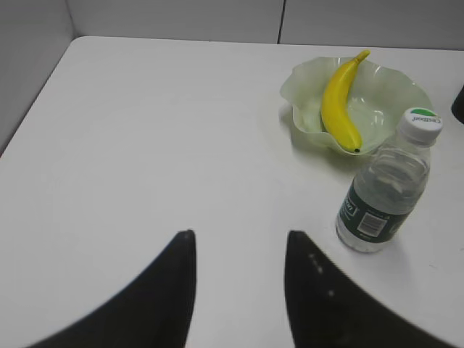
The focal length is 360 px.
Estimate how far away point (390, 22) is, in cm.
67.8
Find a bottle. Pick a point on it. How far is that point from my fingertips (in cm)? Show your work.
Where the fingertips would meet: pixel (240, 265), depth ≈ 12.0 cm
Bottle: pixel (382, 192), depth ≈ 32.9 cm
Forward = object depth - fingertip depth = 32.9 - 12.0 = 20.9 cm
Right of the fingertips ≈ 13.5 cm
Down from the fingertips ≈ -0.6 cm
Distance = √(forward² + right² + down²) = √(20.9² + 13.5² + (-0.6)²) = 24.9 cm
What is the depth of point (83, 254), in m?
0.384
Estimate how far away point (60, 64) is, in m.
0.630
